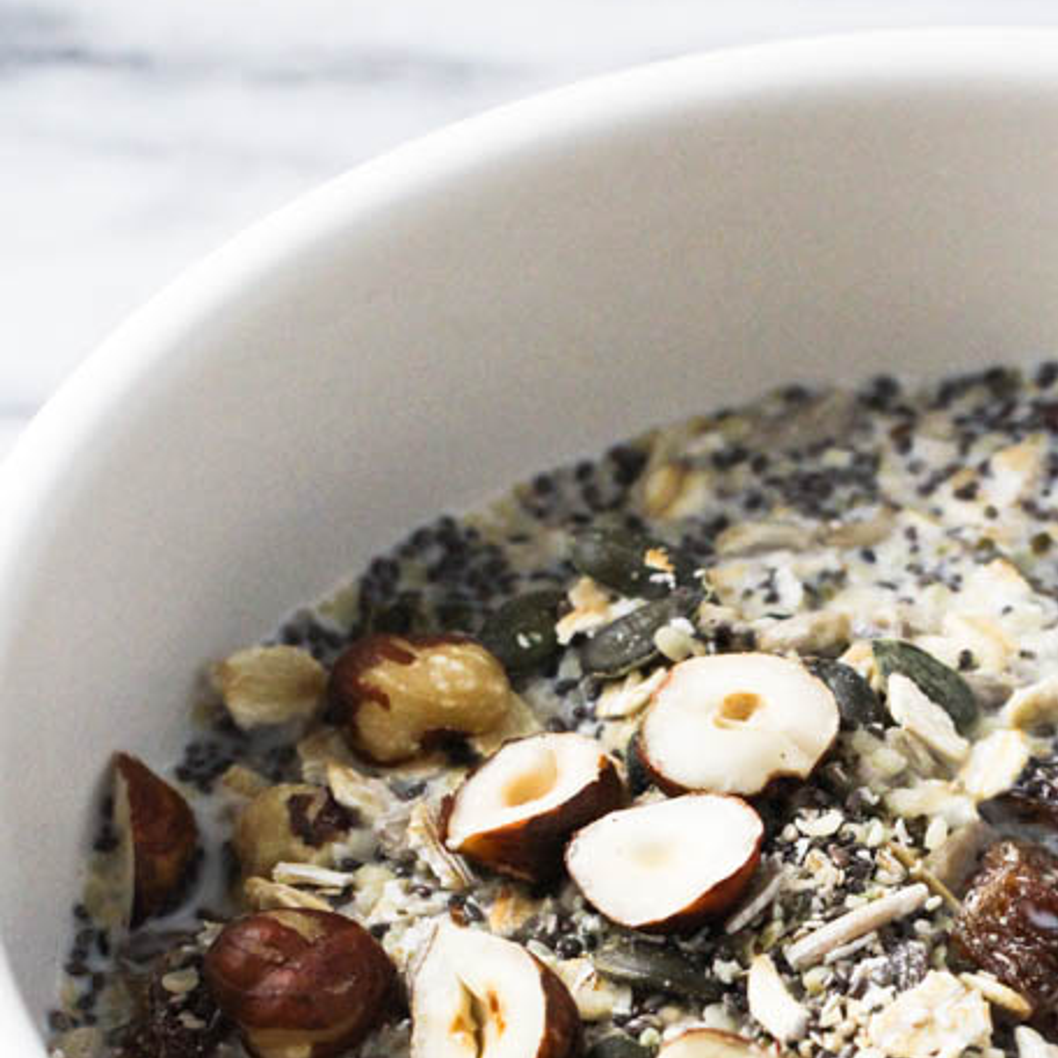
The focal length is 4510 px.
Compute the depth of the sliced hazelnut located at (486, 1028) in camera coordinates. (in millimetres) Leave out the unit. 339
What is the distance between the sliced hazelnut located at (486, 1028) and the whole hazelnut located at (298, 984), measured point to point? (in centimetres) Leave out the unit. 1.4
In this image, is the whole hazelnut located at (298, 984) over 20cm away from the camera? yes
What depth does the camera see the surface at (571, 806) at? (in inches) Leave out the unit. 13.8
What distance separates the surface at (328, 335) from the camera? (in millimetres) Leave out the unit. 373
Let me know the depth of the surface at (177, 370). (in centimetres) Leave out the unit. 35.9
